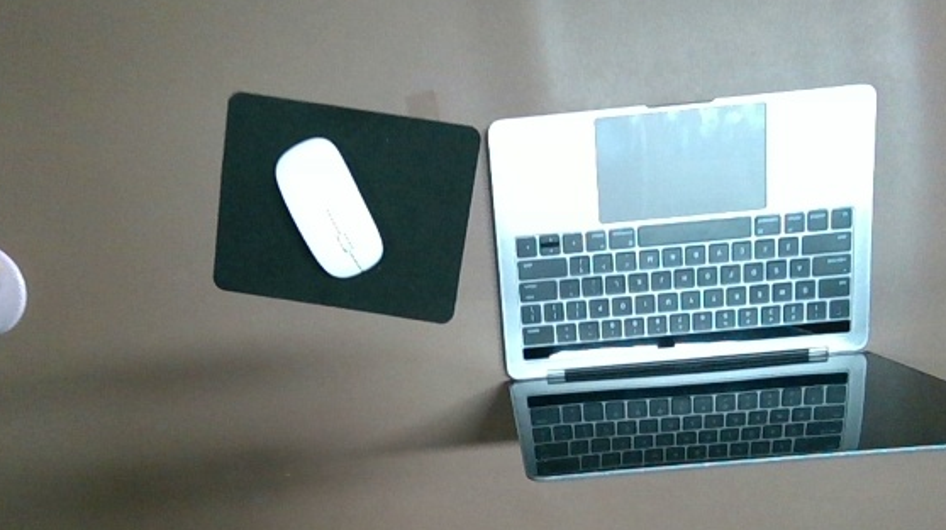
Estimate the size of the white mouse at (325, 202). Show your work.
True size ≈ 11.3 cm
Opposite edges: (296, 144), (360, 273)
Apparent size = √((360 - 296)² + (273 - 144)²) = 144 px
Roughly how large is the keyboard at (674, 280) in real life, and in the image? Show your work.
True size ≈ 27.3 cm
Opposite edges: (520, 295), (852, 263)
Apparent size = √((852 - 520)² + (295 - 263)²) = 334 px
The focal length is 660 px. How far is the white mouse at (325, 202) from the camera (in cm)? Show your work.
Depth = focal length × true size / apparent size = 660 × 11.3 / 144 = 51.8 cm
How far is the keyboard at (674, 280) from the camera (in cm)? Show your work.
Depth = focal length × true size / apparent size = 660 × 27.3 / 334 = 53.9 cm
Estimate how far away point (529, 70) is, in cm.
51.6
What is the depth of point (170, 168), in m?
0.54
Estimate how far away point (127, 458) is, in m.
0.59
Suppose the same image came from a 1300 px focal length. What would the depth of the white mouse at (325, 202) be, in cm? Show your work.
Depth = focal length × true size / apparent size = 1300 × 11.3 / 144 = 102.0 cm
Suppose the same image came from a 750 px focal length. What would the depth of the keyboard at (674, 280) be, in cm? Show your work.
Depth = focal length × true size / apparent size = 750 × 27.3 / 334 = 61.3 cm
